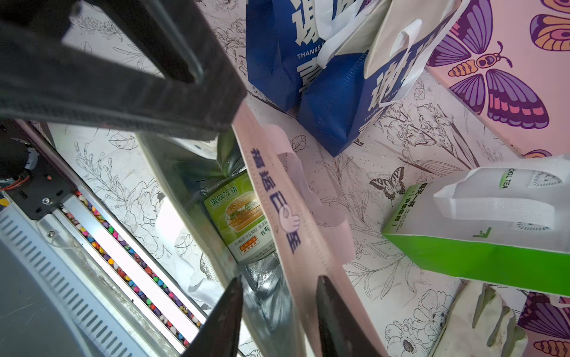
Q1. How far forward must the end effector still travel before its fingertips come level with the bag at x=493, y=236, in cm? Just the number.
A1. 11.0

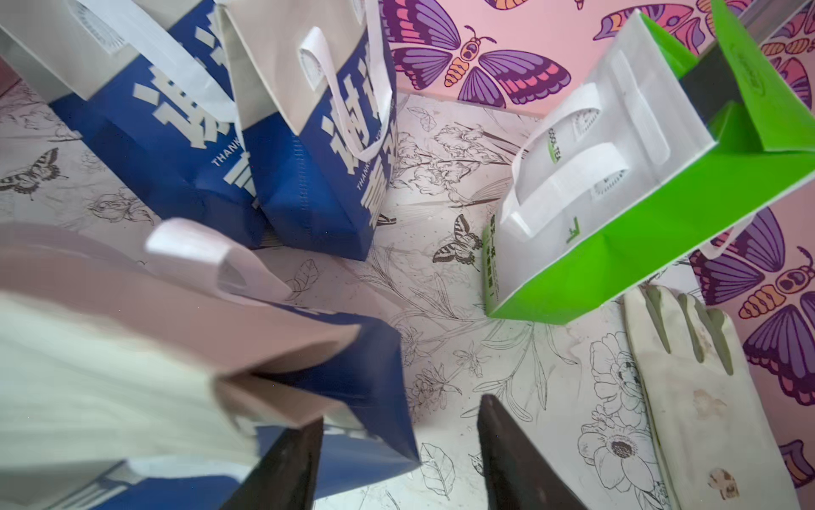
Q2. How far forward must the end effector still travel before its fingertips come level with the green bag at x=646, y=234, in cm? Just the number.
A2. 13.1

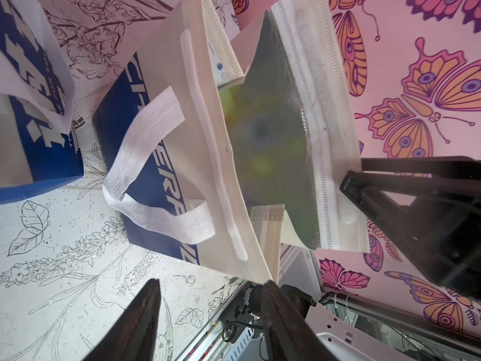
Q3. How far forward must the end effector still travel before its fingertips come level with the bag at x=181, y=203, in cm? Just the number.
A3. 9.4

